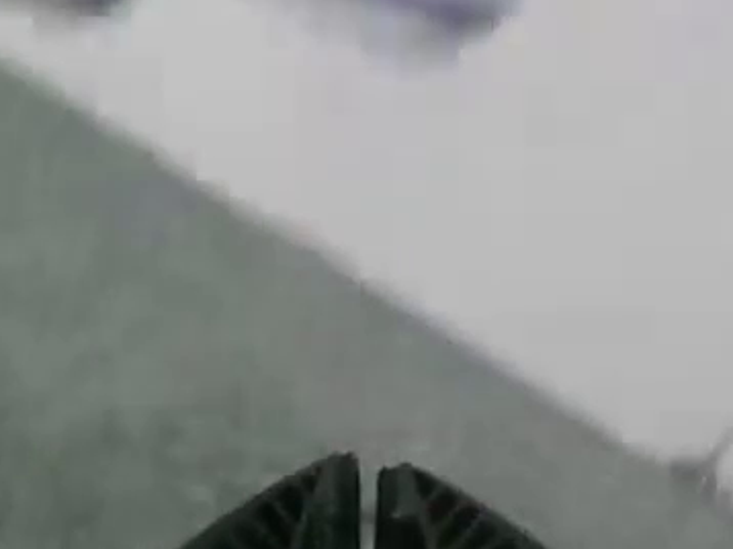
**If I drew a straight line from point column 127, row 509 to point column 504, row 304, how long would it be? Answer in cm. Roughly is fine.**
27 cm.

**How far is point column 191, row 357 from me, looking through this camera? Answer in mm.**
388 mm.

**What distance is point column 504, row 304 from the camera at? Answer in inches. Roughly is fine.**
21 in.

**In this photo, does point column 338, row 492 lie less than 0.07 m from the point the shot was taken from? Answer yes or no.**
No.

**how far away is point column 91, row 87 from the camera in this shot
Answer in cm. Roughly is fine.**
46 cm.

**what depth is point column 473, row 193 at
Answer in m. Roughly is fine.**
0.49 m.

